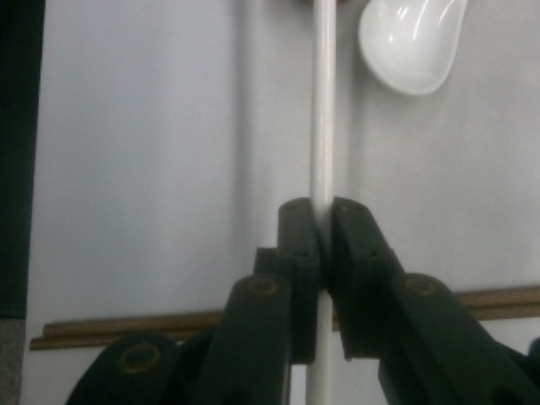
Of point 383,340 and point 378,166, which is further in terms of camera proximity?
point 378,166

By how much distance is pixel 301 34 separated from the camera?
0.500 ft

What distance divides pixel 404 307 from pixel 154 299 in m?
0.112

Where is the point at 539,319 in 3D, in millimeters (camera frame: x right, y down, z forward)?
(130, 57, 170)

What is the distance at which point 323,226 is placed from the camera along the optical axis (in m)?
0.090

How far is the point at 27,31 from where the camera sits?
18.0 centimetres

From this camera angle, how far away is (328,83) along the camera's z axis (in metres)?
0.086

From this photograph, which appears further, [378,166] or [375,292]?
[378,166]

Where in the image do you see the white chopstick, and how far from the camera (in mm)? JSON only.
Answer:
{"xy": [321, 127], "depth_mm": 87}

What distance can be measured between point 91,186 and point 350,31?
0.403 feet

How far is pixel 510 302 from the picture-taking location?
0.165 meters

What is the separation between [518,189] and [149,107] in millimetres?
169

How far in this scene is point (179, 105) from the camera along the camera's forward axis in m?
0.147

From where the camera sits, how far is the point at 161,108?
5.76 inches

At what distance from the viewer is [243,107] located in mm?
150

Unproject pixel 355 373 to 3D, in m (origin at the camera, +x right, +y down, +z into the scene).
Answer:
(0.037, 0.075, 0.158)

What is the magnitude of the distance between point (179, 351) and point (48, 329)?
11.1cm
